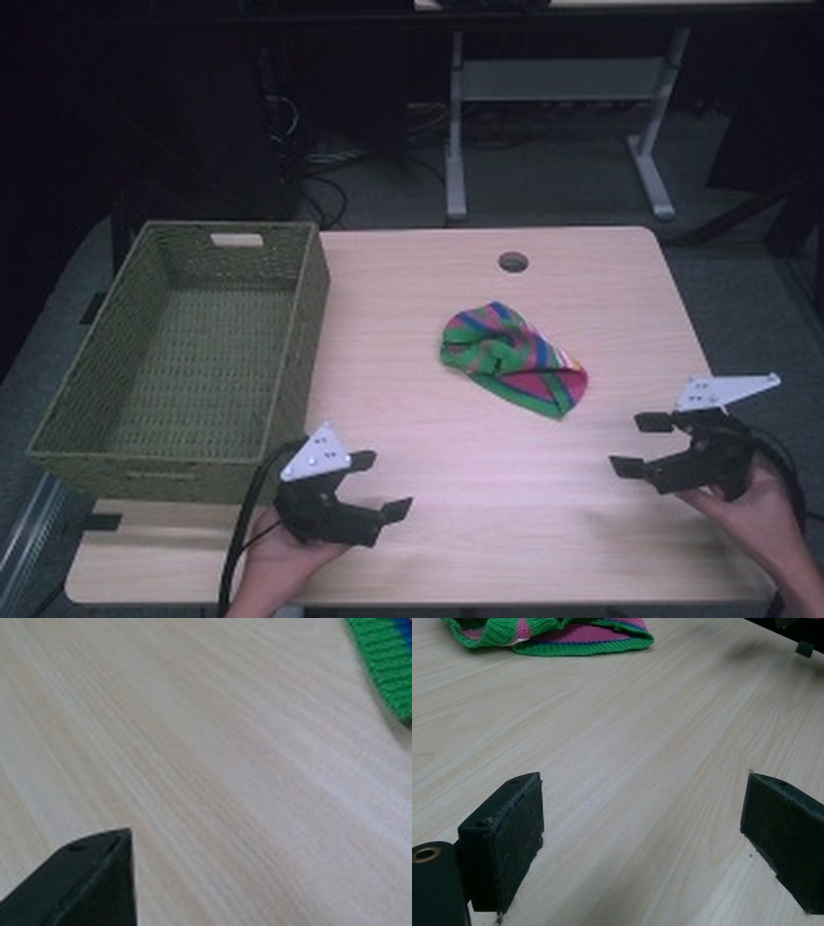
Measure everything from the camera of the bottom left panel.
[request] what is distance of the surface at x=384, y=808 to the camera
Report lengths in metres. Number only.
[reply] 0.169
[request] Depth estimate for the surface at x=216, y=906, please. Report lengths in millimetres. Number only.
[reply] 166
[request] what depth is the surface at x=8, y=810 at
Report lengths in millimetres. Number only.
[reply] 213
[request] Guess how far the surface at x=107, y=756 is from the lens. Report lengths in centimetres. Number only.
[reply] 21.6
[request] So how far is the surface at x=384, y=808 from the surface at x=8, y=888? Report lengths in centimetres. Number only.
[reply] 12.4
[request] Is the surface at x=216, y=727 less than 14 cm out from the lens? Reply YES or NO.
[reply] NO.
